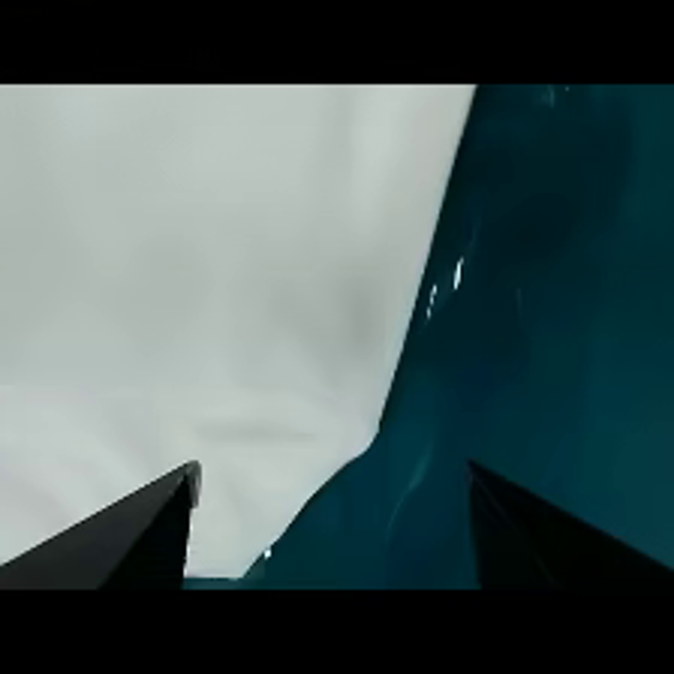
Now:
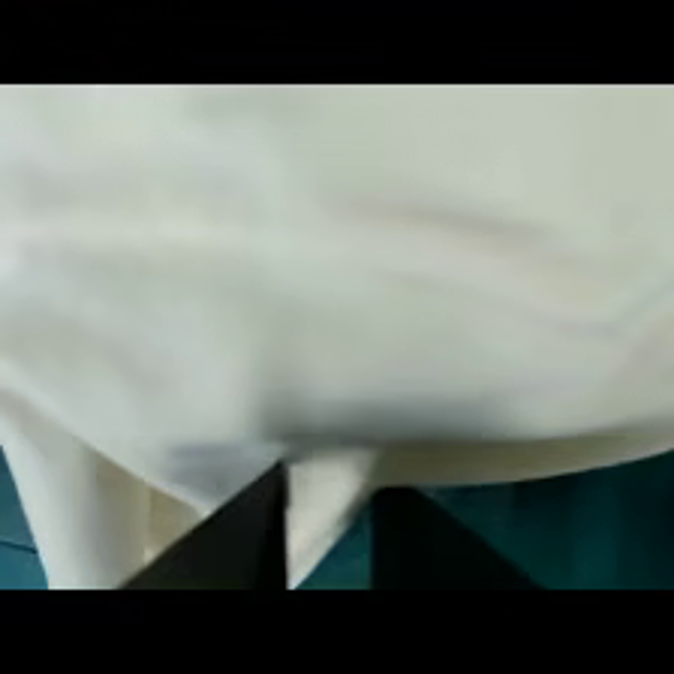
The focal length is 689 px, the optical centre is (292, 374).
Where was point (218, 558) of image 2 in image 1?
on the gripper
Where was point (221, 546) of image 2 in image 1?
on the gripper
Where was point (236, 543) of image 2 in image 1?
on the gripper
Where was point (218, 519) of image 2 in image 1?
on the gripper
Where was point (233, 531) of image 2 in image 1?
on the gripper
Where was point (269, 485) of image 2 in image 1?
on the gripper
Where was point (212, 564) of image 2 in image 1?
on the gripper
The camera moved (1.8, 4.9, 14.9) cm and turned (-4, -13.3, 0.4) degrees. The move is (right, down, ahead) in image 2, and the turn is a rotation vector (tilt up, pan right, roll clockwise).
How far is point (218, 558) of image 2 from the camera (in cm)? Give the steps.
In image 1: it moves with the camera, so can't triangulate
Depth by eye ~ 11.5 cm
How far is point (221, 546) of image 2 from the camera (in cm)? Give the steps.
In image 1: it moves with the camera, so can't triangulate
Depth by eye ~ 12.0 cm
